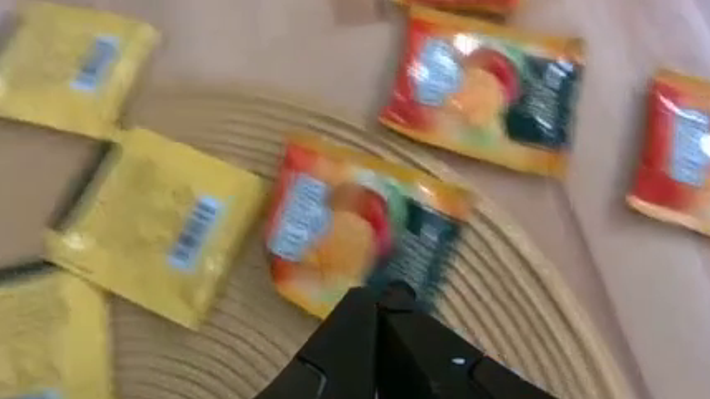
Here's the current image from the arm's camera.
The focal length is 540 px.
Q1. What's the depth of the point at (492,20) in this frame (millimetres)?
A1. 241 mm

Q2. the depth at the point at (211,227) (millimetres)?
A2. 203 mm

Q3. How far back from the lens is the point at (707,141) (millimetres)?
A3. 213 mm

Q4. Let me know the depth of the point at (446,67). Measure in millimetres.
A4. 228 mm

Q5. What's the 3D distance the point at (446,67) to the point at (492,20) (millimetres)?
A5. 35 mm

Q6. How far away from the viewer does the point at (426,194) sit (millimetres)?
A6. 206 mm

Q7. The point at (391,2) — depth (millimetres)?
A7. 247 mm

